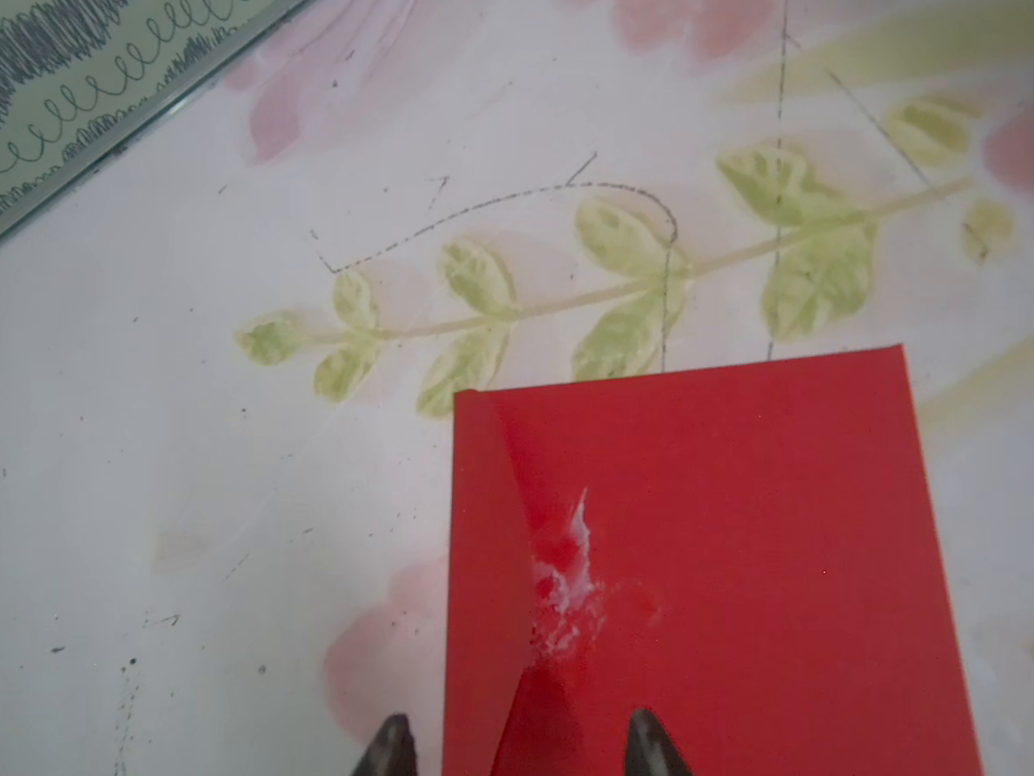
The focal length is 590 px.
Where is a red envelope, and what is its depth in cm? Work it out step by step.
Pixel: (735, 632)
Opposite edges: (445, 702), (958, 648)
Size in pixels = sqrt((958 - 445)^2 + (702 - 648)^2) = 516 px
Physical size ≈ 11.0 cm
Distance from the camera = focal length * physical size / size in pixels = 590 * 11.0 / 516 = 12.6 cm
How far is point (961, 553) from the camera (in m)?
0.120
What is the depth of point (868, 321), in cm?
13.7
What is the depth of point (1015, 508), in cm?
12.0
